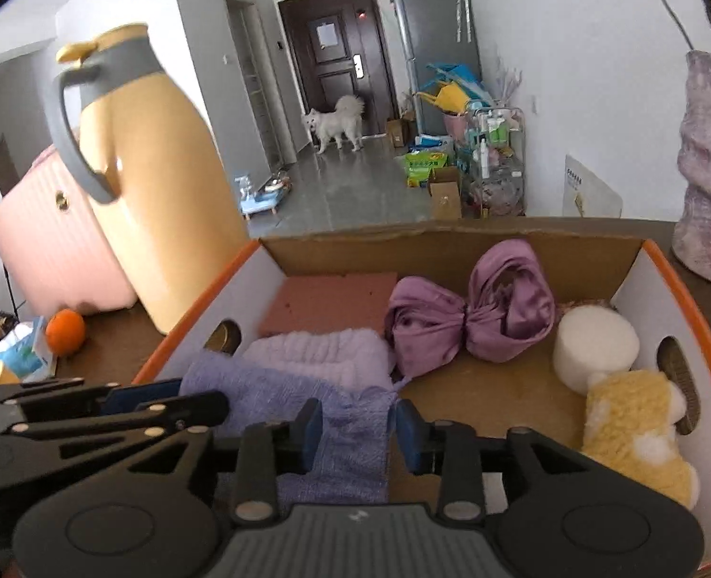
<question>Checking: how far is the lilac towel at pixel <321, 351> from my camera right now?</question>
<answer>Roughly 21.3 centimetres</answer>
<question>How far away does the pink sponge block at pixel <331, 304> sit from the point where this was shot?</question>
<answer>Roughly 26.5 centimetres</answer>
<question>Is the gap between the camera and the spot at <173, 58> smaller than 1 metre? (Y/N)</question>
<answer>N</answer>
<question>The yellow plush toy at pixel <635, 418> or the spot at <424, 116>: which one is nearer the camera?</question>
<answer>The yellow plush toy at pixel <635, 418></answer>
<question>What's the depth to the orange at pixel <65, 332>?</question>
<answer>Roughly 33.7 centimetres</answer>
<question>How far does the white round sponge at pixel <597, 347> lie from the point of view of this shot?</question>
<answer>Roughly 17.7 centimetres</answer>
